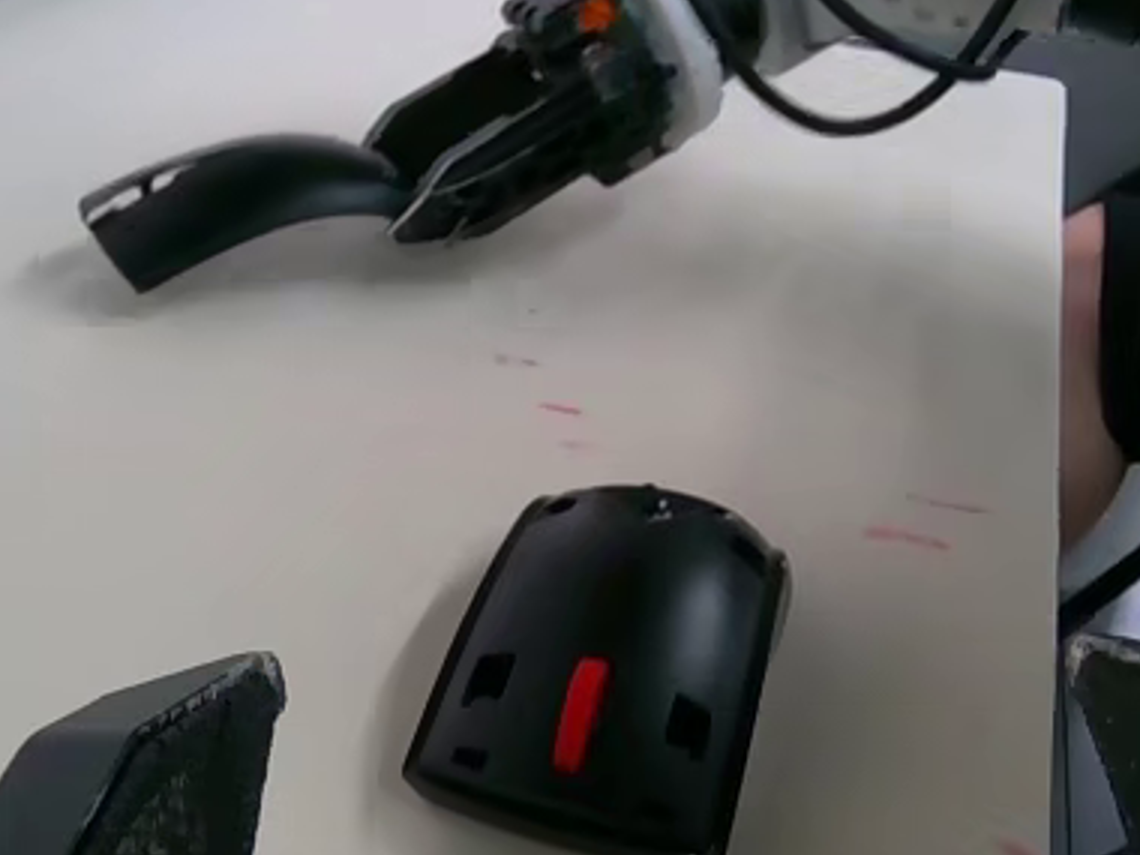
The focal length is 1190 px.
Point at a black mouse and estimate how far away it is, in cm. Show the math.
Position in the image: (604, 673)
Opposite edges: (459, 627), (758, 705)
Apparent span = sqrt((758 - 459)^2 + (705 - 627)^2) = 309 px
Real span: about 5.7 cm
Depth = focal length * real span / apparent span = 1190 * 5.7 / 309 = 22.0 cm
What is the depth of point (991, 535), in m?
0.293
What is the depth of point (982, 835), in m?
0.218
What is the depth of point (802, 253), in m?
0.419
